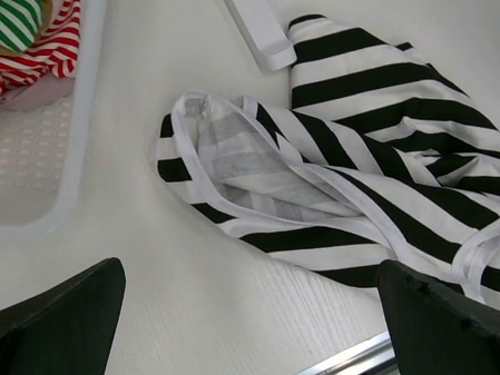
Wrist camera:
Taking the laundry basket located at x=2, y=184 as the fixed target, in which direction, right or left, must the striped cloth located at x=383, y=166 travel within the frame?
Left.
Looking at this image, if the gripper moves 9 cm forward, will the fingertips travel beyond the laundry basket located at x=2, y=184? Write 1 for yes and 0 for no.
0
